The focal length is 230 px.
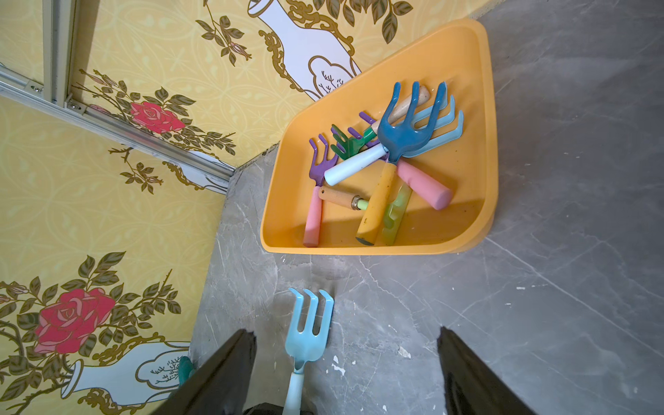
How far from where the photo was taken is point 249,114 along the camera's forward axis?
575 millimetres

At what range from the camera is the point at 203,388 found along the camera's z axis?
0.067 metres

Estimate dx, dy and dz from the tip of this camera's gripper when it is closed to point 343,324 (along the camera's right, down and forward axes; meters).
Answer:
(0.010, 0.099, 0.227)

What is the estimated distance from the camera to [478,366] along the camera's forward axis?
7.1cm

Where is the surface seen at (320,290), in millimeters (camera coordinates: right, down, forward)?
(-25, 119, 363)

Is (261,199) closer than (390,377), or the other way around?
(390,377)

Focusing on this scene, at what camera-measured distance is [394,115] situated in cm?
34.4

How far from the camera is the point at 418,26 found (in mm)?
383

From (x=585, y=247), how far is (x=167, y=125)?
0.833 metres

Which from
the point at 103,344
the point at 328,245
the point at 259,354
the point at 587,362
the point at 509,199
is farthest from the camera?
the point at 103,344

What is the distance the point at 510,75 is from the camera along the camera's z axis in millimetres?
274

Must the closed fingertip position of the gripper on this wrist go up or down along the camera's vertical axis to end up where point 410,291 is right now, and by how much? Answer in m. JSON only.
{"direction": "down", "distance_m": 0.041}

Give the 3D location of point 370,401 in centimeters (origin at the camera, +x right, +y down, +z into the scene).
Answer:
(3.9, 20.7, 26.8)

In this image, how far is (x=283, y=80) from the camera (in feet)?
1.594

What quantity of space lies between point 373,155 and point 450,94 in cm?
12.7

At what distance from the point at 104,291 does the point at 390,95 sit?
75.5cm

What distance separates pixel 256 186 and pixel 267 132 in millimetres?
139

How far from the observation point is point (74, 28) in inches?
16.74

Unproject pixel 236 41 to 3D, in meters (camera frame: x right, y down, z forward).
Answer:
(-0.182, -0.283, 0.421)

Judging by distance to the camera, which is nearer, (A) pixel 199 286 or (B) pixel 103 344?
(B) pixel 103 344

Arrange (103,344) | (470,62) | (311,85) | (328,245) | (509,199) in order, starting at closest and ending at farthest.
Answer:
(509,199) < (470,62) < (328,245) < (311,85) < (103,344)

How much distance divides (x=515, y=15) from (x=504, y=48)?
0.045 meters

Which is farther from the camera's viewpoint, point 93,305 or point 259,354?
point 93,305

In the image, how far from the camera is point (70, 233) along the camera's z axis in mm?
542

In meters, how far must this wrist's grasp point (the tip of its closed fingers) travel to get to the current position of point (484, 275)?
0.204

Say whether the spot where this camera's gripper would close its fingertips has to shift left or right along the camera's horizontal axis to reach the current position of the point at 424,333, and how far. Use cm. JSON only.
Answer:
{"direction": "right", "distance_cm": 9.5}

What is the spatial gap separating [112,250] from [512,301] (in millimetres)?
813
